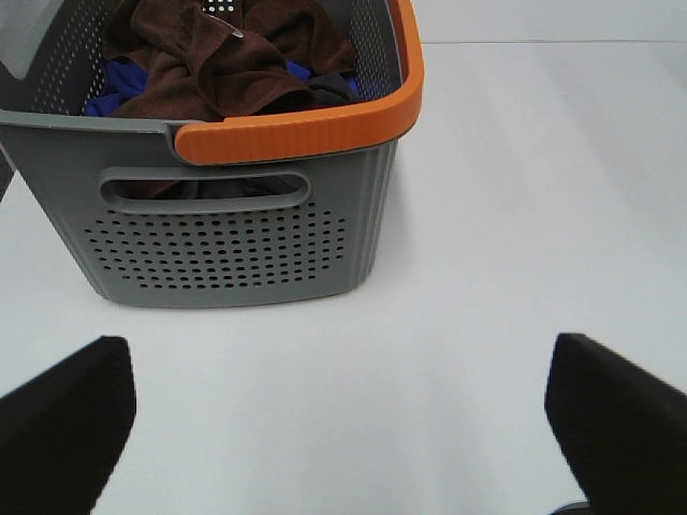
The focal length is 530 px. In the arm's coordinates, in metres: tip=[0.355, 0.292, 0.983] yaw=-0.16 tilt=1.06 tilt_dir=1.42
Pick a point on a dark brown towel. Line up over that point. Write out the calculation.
Dark brown towel: at (231, 60)
Where the gripper would land: below the image
Gap right in the image ≈ -0.085 m
Gap up in the image ≈ 0.319 m
Image right, in the arm's axes = (cos(yaw), sin(yaw)) = (cos(-0.16), sin(-0.16)) = (0.987, -0.159)
Image up, in the arm's axes = (-sin(yaw), cos(yaw)) = (0.159, 0.987)
Move = gap right × image right + gap up × image up = -0.085 × (0.987, -0.159) + 0.319 × (0.159, 0.987) = (-0.033, 0.328) m
Goal = tip + move = (0.355, 0.292) + (-0.033, 0.328) = (0.322, 0.620) m
Distance to move = √((-0.033)² + 0.328²) = 0.330 m
Already lined up (within 0.02 m)? 0.330 ≥ 0.02, so no
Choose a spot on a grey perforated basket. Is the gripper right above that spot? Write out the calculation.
Grey perforated basket: at (235, 246)
Where the gripper would land: below the image
Gap right in the image ≈ -0.070 m
Gap up in the image ≈ 0.170 m
Image right, in the arm's axes = (cos(yaw), sin(yaw)) = (cos(-0.16), sin(-0.16)) = (0.987, -0.159)
Image up, in the arm's axes = (-sin(yaw), cos(yaw)) = (0.159, 0.987)
Move = gap right × image right + gap up × image up = -0.070 × (0.987, -0.159) + 0.170 × (0.159, 0.987) = (-0.042, 0.179) m
Goal = tip + move = (0.355, 0.292) + (-0.042, 0.179) = (0.313, 0.471) m
Distance to move = √((-0.042)² + 0.179²) = 0.184 m
Lined up (within 0.02 m)? 0.184 ≥ 0.02, so no
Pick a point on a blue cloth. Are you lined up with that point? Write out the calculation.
Blue cloth: at (108, 101)
Where the gripper would land: below the image
Gap right in the image ≈ -0.192 m
Gap up in the image ≈ 0.317 m
Image right, in the arm's axes = (cos(yaw), sin(yaw)) = (cos(-0.16), sin(-0.16)) = (0.987, -0.159)
Image up, in the arm's axes = (-sin(yaw), cos(yaw)) = (0.159, 0.987)
Move = gap right × image right + gap up × image up = -0.192 × (0.987, -0.159) + 0.317 × (0.159, 0.987) = (-0.139, 0.343) m
Goal = tip + move = (0.355, 0.292) + (-0.139, 0.343) = (0.216, 0.635) m
Distance to move = √((-0.139)² + 0.343²) = 0.370 m
Lined up (within 0.02 m)? 0.370 ≥ 0.02, so no
